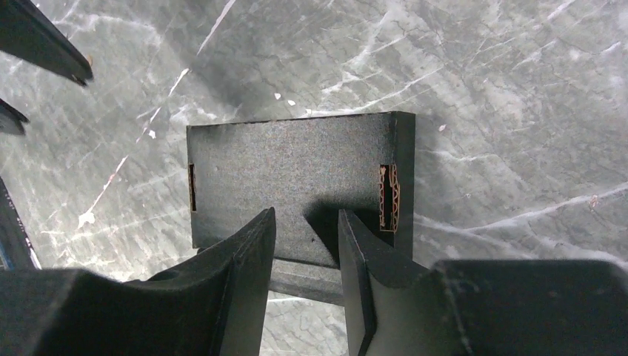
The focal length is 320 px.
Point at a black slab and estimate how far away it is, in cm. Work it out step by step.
Position in the image: (299, 166)
Edges: (300, 119), (308, 264)
Apparent size = sqrt((308 - 300)^2 + (264 - 119)^2) = 145 px
Real size: about 7.2 cm
Distance = focal length * real size / apparent size = 320 * 7.2 / 145 = 15.9 cm
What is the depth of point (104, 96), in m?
0.278
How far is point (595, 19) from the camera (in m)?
0.126
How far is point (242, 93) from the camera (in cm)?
20.9
